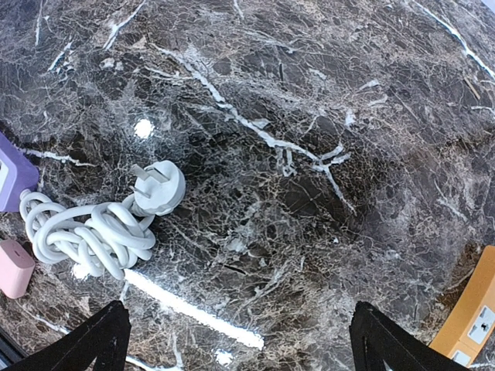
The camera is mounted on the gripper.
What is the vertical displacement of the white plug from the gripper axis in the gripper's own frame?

1.7 centimetres up

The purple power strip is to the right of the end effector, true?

No

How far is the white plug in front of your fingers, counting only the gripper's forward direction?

Approximately 8.0 centimetres

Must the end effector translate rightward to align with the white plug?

No

